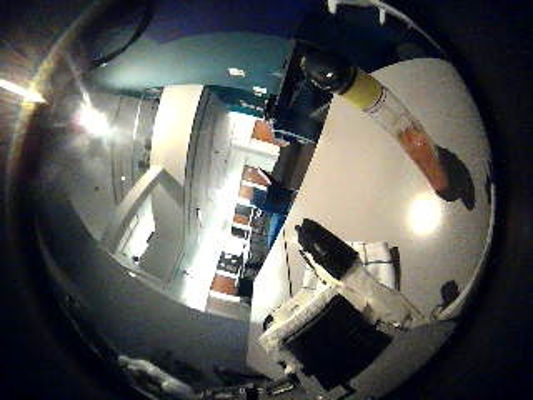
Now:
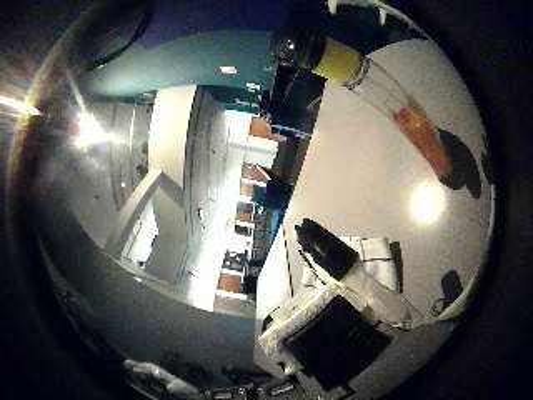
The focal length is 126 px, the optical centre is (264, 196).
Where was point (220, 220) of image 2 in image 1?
[218, 221]
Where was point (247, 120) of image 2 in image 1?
[250, 123]
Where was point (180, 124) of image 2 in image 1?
[185, 122]
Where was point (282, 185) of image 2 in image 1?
[282, 190]
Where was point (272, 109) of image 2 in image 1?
[277, 114]
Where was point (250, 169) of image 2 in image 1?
[251, 171]
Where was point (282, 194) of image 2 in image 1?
[282, 198]
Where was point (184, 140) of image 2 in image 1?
[187, 139]
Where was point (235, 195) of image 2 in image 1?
[234, 197]
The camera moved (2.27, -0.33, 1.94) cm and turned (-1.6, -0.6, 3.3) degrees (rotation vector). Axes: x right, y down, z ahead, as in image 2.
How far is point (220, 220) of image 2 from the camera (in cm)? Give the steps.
Match in image 1: (218, 221)
Lens distortion: small
With the camera's turn undone = (218, 221) rotated by (1.6, 0.6, -3.3) degrees = (221, 220)
Parallax in x = 221 - 220 = 1 px, too small to triangulate
Estimated depth: about 613.3 cm
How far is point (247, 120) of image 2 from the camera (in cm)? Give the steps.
Match in image 1: (250, 123)
Lens distortion: too large to triangulate
Estimated depth: about 478.9 cm
